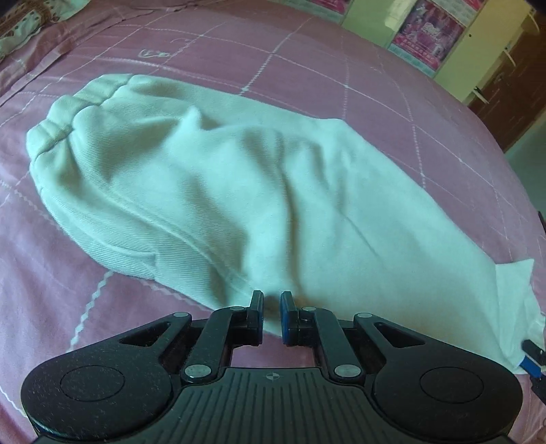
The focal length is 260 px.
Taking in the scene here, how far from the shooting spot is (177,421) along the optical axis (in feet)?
0.136

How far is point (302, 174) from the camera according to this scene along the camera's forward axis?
253mm

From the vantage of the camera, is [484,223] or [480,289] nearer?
[480,289]

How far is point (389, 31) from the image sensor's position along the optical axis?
3.792 ft

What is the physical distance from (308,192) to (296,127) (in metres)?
0.097

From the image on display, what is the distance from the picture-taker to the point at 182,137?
0.668 feet

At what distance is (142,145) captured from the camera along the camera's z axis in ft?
0.610

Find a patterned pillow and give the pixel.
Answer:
(17, 24)

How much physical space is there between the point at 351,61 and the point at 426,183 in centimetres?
40.8

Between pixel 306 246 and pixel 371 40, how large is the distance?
1.814 meters

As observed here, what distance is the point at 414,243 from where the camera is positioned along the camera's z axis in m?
0.257

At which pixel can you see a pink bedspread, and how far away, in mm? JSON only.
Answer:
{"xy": [68, 307], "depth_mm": 127}

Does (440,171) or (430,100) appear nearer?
(440,171)

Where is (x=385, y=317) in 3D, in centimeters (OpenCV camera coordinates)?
(10.0, 7.0, 20.3)

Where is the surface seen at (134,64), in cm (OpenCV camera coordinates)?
(-22.4, -27.9, 29.8)

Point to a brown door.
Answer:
[504, 95]

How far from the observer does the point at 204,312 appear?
0.164 meters

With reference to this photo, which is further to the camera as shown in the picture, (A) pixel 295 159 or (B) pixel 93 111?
(A) pixel 295 159

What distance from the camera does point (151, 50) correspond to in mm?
325

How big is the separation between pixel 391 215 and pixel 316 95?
0.781 ft
